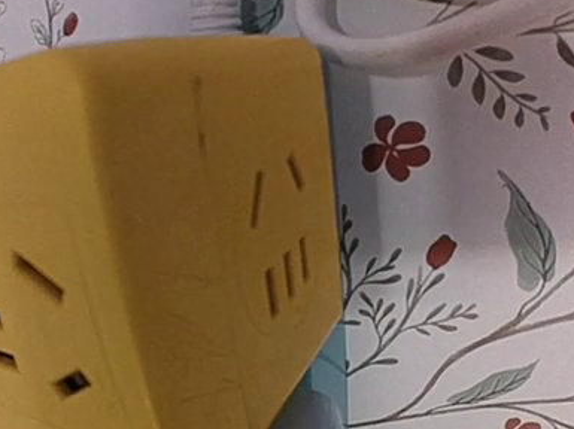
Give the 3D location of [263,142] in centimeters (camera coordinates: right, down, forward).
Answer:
(-0.3, -1.0, 6.7)

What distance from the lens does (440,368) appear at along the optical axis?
0.452 feet

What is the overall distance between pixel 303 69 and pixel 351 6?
0.154ft

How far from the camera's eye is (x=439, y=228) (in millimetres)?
126

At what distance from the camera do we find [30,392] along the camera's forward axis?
0.188 feet

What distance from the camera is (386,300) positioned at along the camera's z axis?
0.14m

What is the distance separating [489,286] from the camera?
126mm

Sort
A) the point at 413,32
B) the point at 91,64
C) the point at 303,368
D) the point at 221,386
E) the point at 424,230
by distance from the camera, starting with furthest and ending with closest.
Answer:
the point at 424,230 → the point at 413,32 → the point at 303,368 → the point at 221,386 → the point at 91,64

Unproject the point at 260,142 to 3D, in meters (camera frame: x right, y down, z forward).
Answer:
(-0.004, -0.010, 0.067)

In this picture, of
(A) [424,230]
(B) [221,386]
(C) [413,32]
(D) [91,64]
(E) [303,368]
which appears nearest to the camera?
(D) [91,64]

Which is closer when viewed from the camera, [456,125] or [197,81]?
[197,81]

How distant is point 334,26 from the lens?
0.12 m

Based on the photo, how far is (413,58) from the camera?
11.0 centimetres

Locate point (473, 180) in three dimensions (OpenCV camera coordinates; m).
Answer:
(0.046, -0.008, 0.119)

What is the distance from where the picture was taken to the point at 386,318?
0.14 m

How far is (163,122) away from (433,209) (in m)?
0.09

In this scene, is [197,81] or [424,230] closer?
[197,81]

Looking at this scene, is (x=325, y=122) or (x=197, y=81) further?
(x=325, y=122)

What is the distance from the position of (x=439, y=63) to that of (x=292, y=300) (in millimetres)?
68

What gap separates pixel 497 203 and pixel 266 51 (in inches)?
3.03

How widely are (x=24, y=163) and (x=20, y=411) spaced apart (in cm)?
3.8

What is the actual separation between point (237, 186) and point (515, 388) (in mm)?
114

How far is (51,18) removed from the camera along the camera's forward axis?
146mm
